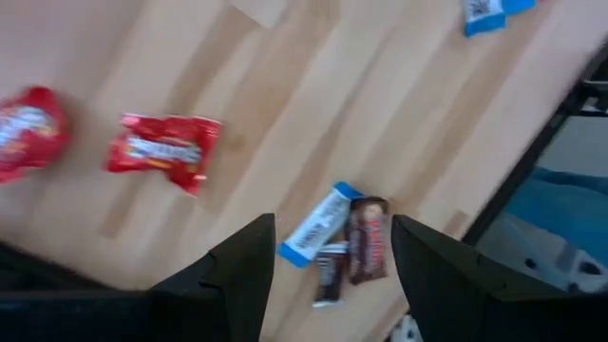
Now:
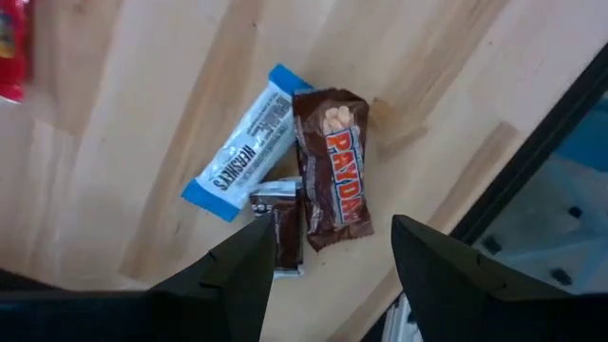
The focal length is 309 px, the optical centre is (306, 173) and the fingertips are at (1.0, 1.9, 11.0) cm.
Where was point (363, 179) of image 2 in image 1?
[384, 243]
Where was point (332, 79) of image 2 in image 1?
[369, 188]
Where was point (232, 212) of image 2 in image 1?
[305, 262]
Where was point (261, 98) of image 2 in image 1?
[330, 197]
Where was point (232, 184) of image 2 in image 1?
[307, 245]
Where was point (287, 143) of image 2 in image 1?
[342, 223]
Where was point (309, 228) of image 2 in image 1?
[348, 273]
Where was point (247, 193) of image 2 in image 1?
[315, 250]
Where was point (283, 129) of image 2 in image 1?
[340, 214]
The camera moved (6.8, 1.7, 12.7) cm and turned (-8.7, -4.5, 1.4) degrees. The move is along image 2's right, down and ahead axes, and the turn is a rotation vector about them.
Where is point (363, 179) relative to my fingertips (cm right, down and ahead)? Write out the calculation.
Match in image 1: (384, 243)
Lens distortion: small
Corrected for the turn = (384, 243) rotated by (8.7, 4.5, -1.4) degrees = (410, 194)
Parallax in x = 410 - 363 = 47 px
Pixels from centre = 410 - 306 = 104 px
Depth = (focal length * move right - pixels from centre * move ahead) / parallax = (309 * 6.8 - 104 * 12.7) / 47 = (2101.2 - 1320.8) / 47 = 780.4 / 47 = 16.6 cm
Right of the camera = (x - centre x) * depth / focal length = (363 - 306) * 16.6 / 309 = 3.1 cm
Down from the camera = (y - centre y) * depth / focal length = (179 - 173) * 16.6 / 309 = 0.3 cm
From the fingertips = (right, down, depth) - fingertips = (3.1, 0.3, 16.6) - (1.0, 1.9, 11.0) = (2.1, -1.6, 5.6) cm
Is that point where the fingertips would close? no
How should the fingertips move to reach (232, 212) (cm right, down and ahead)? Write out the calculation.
Match in image 1: (305, 262)
Lens distortion: small
Corrected for the turn = (305, 262) rotated by (8.7, 4.5, -1.4) degrees = (331, 213)
Parallax in x = 331 - 232 = 99 px
Pixels from centre = 331 - 306 = 25 px
Depth = (focal length * move right - pixels from centre * move ahead) / parallax = (309 * 6.8 - 25 * 12.7) / 99 = (2101.2 - 317.5) / 99 = 1783.7 / 99 = 18.0 cm
Right of the camera = (x - centre x) * depth / focal length = (232 - 306) * 18.0 / 309 = -4.3 cm
Down from the camera = (y - centre y) * depth / focal length = (212 - 173) * 18.0 / 309 = 2.3 cm
From the fingertips = (right, down, depth) - fingertips = (-4.3, 2.3, 18.0) - (1.0, 1.9, 11.0) = (-5.3, 0.4, 7.0) cm
Is that point where the fingertips would close? no
